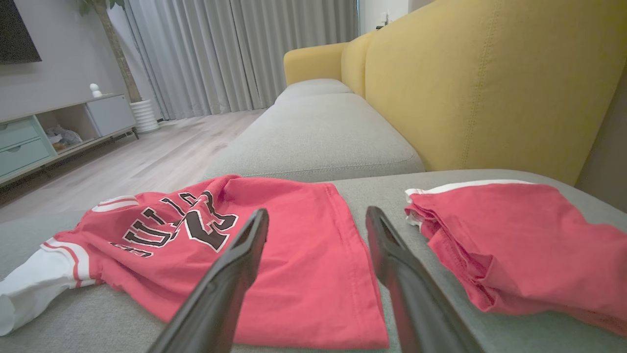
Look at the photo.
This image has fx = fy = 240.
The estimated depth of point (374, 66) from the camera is one hundred sixteen centimetres.
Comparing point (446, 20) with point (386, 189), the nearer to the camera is point (386, 189).
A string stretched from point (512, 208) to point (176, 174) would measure one hundred sixty-nine centimetres.
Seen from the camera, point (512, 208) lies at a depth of twenty-two centimetres.
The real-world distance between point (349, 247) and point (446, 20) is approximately fifty-seven centimetres.
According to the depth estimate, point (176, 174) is one hundred fifty-three centimetres from the camera.
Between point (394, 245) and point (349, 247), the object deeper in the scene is point (349, 247).
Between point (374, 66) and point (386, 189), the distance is one hundred four centimetres.
